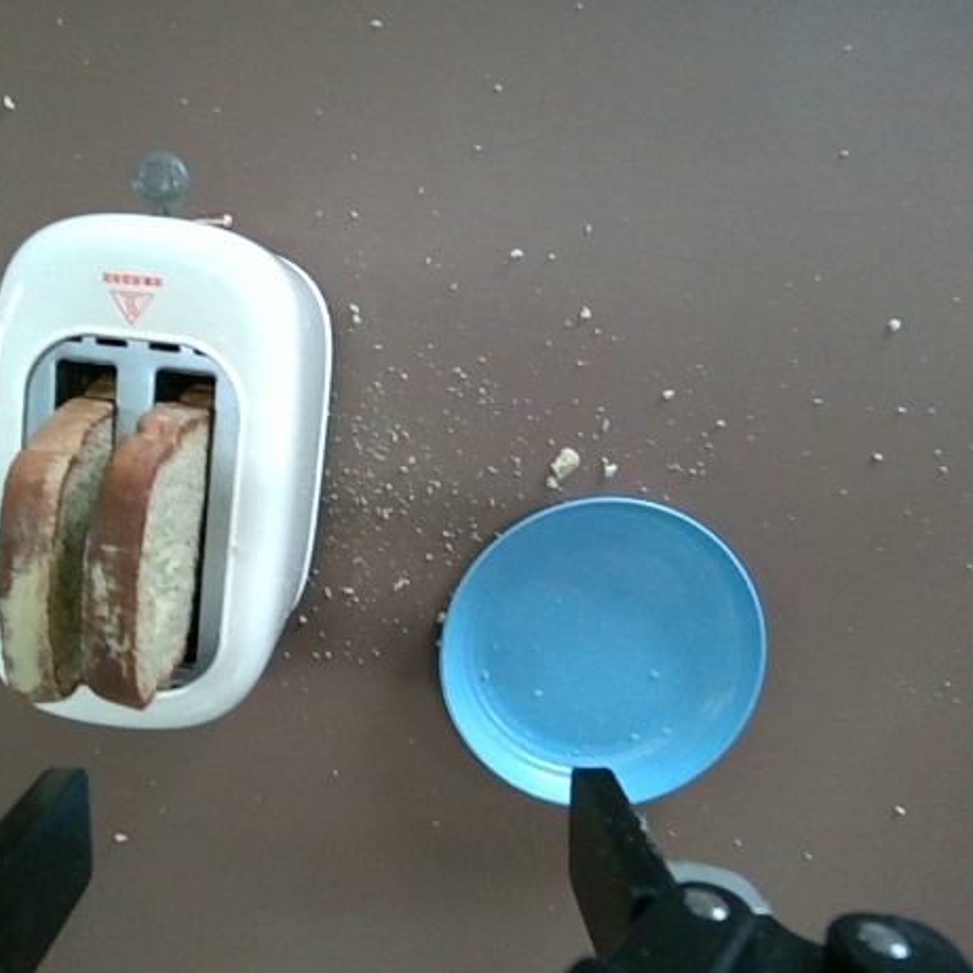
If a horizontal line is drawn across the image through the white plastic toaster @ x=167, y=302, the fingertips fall below it.
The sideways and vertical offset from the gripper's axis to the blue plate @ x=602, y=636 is 14.7 cm to the right and 6.8 cm down.
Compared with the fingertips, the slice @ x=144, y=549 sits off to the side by 6.9 cm to the left.
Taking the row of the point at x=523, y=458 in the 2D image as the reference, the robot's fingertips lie below it.
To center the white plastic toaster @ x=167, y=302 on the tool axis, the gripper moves 7.5 cm to the left and 11.6 cm up.
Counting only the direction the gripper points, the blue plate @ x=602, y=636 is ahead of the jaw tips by 34.0 cm.
